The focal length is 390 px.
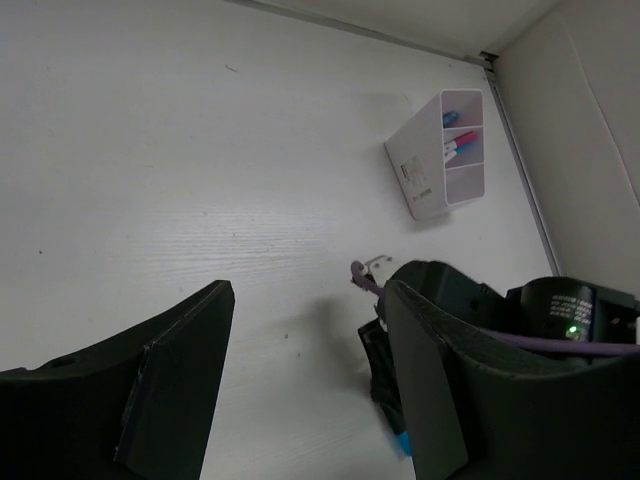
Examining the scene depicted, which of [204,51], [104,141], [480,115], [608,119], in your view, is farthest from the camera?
[608,119]

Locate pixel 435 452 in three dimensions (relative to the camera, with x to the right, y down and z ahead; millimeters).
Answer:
(24, 44, 83)

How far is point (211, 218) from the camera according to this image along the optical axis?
461 millimetres

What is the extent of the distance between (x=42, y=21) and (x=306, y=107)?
1.074 feet

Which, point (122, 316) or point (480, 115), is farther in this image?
point (480, 115)

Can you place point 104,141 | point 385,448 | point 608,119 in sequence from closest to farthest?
point 104,141 < point 385,448 < point 608,119

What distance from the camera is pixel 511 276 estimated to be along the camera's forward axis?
689mm

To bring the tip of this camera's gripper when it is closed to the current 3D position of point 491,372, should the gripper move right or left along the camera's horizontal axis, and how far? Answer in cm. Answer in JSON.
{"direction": "right", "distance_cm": 3.2}

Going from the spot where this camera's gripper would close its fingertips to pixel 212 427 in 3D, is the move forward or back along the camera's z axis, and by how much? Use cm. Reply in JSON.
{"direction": "forward", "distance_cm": 24.7}

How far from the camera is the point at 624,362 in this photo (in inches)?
1.41

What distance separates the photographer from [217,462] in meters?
0.390

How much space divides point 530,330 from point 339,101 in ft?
1.515

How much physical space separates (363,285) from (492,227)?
0.404 m

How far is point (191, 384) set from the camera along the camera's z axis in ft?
0.334

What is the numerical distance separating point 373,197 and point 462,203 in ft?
0.437

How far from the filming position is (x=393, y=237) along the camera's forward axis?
0.584m

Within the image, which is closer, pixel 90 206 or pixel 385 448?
pixel 90 206

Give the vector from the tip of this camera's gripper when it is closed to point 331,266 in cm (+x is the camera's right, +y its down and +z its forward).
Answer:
(1.7, 1.1, 37.0)

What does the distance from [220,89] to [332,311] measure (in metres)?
0.328

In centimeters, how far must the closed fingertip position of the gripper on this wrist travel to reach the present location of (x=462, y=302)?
18.2

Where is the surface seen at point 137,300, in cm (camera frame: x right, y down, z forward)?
(-18.9, 5.6, 39.8)

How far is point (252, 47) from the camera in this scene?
0.565 m

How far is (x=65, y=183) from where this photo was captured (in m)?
0.398

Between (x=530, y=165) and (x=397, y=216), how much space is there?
439 mm

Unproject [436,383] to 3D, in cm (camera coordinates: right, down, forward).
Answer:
(2.3, 2.8, 8.0)

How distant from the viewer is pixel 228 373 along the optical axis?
1.375 ft

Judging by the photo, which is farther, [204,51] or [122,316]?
[204,51]
